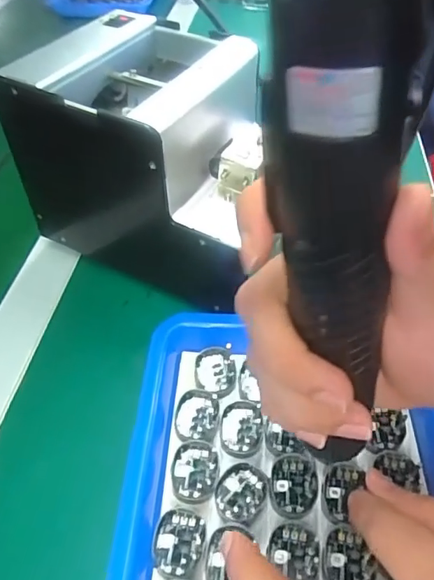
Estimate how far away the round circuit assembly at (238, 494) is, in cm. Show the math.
Edge pixels: (241, 463), (241, 525)
Actual size ≈ 3.2 cm
Apparent size = 525 - 463 = 62 px
Focal length ≈ 480 px
Depth = focal length · actual size / apparent size = 480 · 3.2 / 62 = 24.8 cm
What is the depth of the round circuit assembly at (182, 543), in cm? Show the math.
Edge pixels: (179, 508), (179, 577)
Actual size ≈ 3.3 cm
Apparent size = 577 - 508 = 69 px
Depth = focal length · actual size / apparent size = 480 · 3.3 / 69 = 23.0 cm
